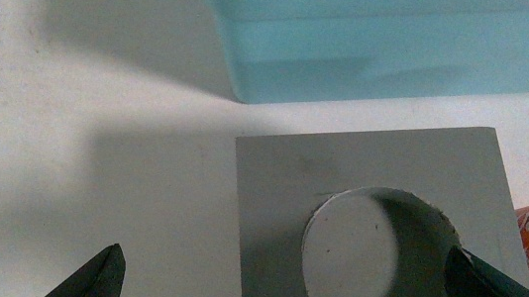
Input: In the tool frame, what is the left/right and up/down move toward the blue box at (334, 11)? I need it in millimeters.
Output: 23 mm right, then 48 mm up
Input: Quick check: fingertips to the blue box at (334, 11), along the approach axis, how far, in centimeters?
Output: 6.5 cm
